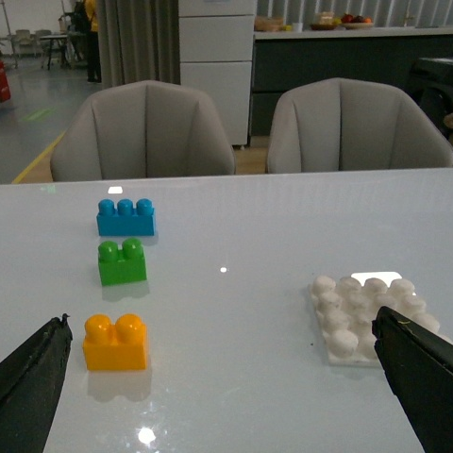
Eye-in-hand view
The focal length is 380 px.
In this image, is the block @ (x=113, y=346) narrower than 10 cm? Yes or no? yes
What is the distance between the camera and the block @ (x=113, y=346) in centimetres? ~37.5 cm
